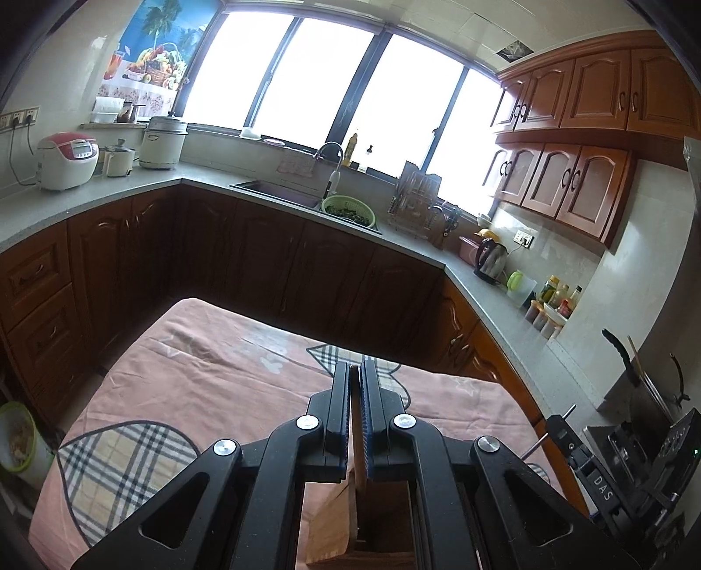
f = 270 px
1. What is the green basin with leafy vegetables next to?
It is next to the sink, by the faucet on the counter under the windows.
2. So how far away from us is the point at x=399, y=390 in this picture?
around 0.43 metres
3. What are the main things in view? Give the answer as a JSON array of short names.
["gripper", "pink tablecloth", "rice cooker", "sink", "faucet", "green basin of leafy greens", "kettle", "seasoning bottles", "wooden cabinets", "windows", "fruit poster", "waste bin"]
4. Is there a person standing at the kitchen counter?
No, nobody is there.
